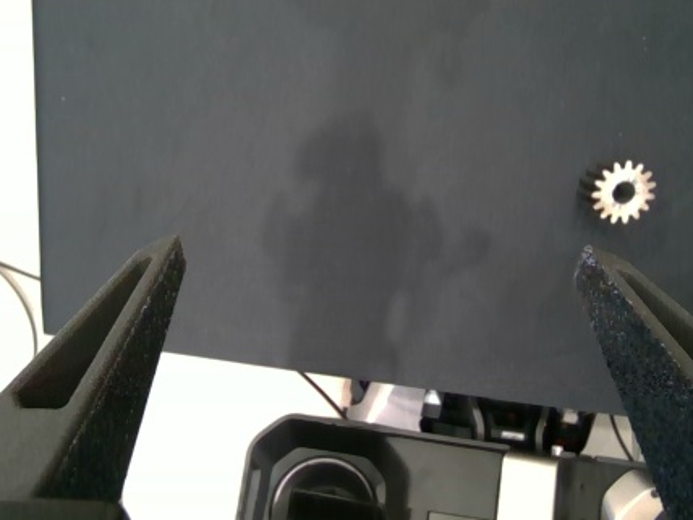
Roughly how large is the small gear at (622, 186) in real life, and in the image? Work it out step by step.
Physical size ≈ 3.9 cm
Edge pixels: (597, 210), (643, 168)
Size in the image = sqrt((643 - 597)^2 + (210 - 168)^2) = 62 px
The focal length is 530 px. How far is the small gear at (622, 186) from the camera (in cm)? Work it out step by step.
Depth = focal length * physical size / size in the image = 530 * 3.9 / 62 = 33.3 cm
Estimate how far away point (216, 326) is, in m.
0.42
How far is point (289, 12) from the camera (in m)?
0.35
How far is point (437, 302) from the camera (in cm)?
40.3
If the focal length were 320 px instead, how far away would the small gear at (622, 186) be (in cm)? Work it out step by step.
Depth = focal length * physical size / size in the image = 320 * 3.9 / 62 = 20.1 cm
